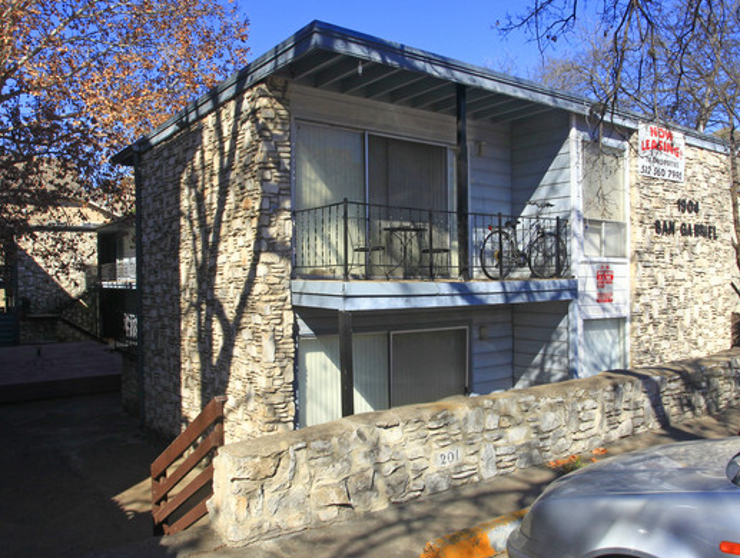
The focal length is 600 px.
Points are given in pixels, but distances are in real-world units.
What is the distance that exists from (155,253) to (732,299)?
12.8 meters

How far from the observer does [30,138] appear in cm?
1673

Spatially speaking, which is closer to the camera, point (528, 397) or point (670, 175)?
point (528, 397)

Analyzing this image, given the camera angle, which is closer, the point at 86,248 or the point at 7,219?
the point at 7,219

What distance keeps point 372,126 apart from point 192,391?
508cm

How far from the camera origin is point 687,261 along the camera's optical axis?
1259 centimetres

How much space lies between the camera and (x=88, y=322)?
2437cm

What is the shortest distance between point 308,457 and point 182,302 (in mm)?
6070

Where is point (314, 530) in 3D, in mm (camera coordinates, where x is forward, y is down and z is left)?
(4650, 1957, 435)

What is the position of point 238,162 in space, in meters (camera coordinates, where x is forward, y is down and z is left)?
(8.15, -1.59, 1.79)

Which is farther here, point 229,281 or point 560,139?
point 560,139

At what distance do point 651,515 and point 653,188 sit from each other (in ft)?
34.0

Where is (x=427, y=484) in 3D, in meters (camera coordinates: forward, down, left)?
(5.32, 1.83, -0.51)

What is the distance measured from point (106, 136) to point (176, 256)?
9494mm

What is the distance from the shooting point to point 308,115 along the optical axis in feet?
27.2

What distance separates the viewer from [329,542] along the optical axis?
4.47 m

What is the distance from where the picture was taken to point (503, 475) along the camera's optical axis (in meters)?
5.84

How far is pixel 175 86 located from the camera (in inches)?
737

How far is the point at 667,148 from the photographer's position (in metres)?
12.0

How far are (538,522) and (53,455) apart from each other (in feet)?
30.3

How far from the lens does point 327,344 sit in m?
8.19

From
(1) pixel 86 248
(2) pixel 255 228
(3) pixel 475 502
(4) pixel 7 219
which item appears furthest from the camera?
(1) pixel 86 248

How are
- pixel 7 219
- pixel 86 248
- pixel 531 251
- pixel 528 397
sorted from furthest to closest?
1. pixel 86 248
2. pixel 7 219
3. pixel 531 251
4. pixel 528 397
